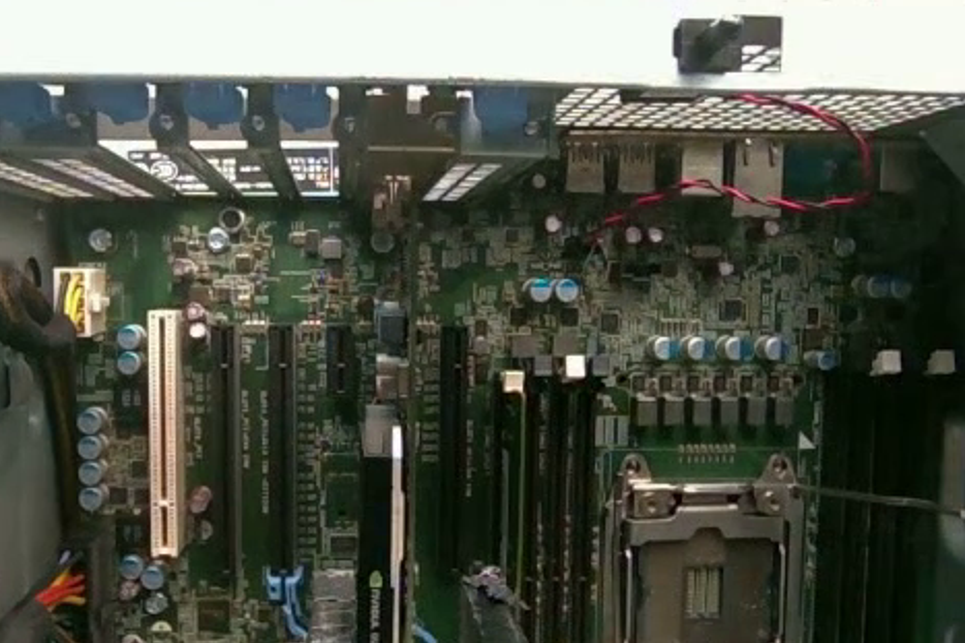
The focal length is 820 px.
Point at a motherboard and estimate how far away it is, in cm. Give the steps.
Location: (618, 408)
Endpoints: (111, 528), (819, 468)
Size in the image = sqrt((819 - 111)^2 + (528 - 468)^2) = 711 px
True size ≈ 26.2 cm
Depth = focal length * true size / size in the image = 820 * 26.2 / 711 = 30.2 cm
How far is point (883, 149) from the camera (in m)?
0.271
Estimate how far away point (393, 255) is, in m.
0.292
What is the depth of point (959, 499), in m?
0.300
